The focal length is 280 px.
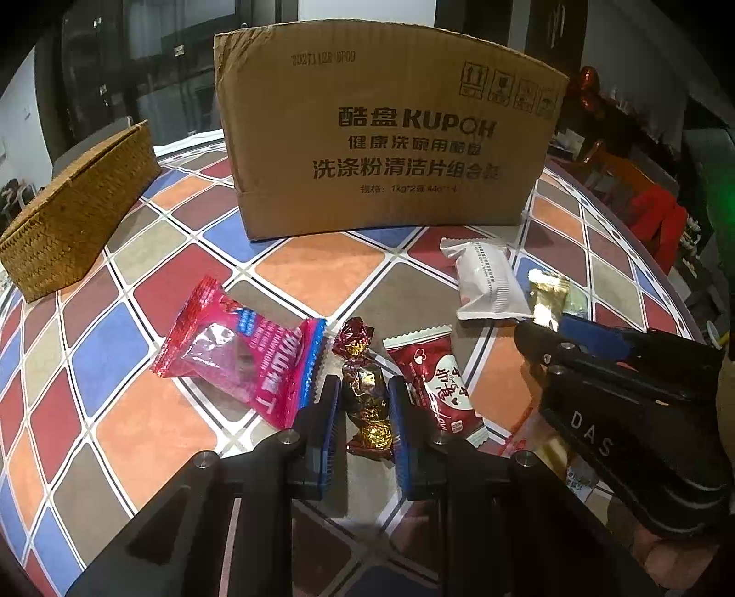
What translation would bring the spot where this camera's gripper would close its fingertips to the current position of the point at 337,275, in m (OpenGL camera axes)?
(-0.016, 0.058, -0.045)

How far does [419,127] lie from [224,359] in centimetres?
16.4

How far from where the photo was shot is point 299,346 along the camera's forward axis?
0.124m

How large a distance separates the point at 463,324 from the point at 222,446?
0.143 meters

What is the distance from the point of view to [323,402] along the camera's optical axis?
0.324 ft

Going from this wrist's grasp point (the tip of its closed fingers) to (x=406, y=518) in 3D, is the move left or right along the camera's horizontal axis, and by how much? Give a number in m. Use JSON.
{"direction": "right", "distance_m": 0.018}

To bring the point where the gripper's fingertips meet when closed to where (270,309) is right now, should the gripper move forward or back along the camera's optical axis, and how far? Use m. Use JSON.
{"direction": "forward", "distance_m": 0.027}

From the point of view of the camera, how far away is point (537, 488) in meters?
0.052

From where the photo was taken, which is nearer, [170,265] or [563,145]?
[170,265]

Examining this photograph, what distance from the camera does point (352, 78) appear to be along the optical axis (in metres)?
0.112

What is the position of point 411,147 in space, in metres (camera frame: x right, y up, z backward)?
(0.030, 0.103, -0.154)

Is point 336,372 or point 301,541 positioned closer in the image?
point 301,541

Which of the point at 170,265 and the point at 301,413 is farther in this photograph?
the point at 170,265

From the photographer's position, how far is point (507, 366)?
0.139 m

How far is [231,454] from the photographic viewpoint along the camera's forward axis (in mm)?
106

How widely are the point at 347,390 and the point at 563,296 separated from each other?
0.465ft

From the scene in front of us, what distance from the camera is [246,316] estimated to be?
116mm

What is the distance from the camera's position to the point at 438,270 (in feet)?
0.599

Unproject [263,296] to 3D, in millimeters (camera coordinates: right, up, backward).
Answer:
(-61, 9, -163)

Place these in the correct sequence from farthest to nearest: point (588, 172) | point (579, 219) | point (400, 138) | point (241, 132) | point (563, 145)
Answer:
1. point (563, 145)
2. point (588, 172)
3. point (579, 219)
4. point (400, 138)
5. point (241, 132)

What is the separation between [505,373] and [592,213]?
329 millimetres

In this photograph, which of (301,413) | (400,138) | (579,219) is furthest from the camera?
(579,219)

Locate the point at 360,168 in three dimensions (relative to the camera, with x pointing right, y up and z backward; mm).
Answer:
(-2, 90, -162)

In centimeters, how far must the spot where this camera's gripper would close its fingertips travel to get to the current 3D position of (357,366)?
1.9

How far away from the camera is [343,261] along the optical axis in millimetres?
184

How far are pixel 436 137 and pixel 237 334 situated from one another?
0.160 meters

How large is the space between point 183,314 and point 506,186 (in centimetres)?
23.3
